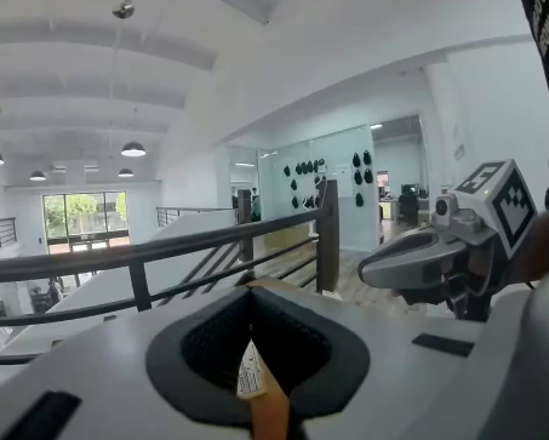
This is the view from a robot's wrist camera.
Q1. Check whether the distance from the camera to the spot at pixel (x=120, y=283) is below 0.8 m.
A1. no

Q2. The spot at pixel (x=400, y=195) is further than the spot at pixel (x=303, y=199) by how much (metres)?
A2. 0.87 m

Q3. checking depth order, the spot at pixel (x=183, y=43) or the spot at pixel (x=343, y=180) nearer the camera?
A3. the spot at pixel (x=183, y=43)

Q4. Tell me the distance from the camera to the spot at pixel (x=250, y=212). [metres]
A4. 2.79 m

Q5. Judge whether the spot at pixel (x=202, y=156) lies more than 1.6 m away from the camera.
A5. yes

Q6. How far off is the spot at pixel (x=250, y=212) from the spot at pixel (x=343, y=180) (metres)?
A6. 2.00 m

